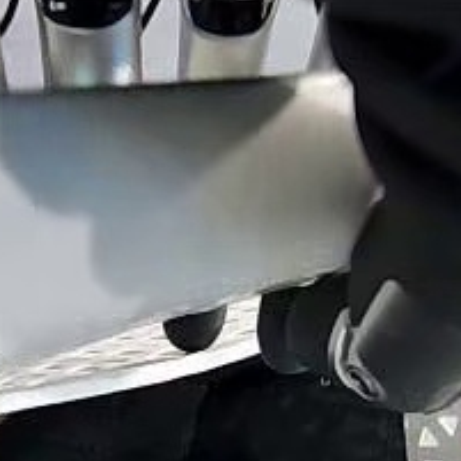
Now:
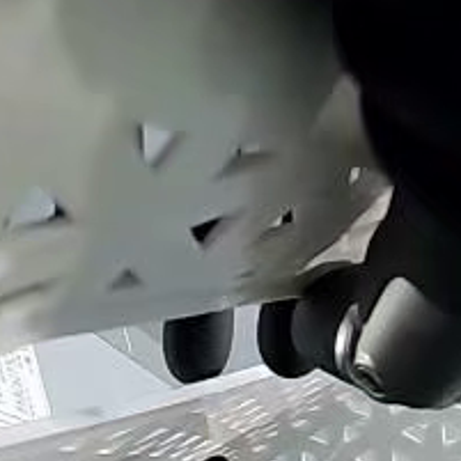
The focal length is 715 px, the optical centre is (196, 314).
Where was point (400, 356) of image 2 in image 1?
on the gripper
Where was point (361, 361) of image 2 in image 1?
on the gripper
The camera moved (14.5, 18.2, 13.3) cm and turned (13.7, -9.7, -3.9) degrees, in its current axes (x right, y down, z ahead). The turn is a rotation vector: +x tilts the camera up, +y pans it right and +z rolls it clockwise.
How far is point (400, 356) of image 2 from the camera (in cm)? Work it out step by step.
Same point in image 1: it moves with the camera, so can't triangulate
Depth ≈ 9.3 cm
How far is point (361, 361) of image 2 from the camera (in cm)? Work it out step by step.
Same point in image 1: it moves with the camera, so can't triangulate
Depth ≈ 10.5 cm
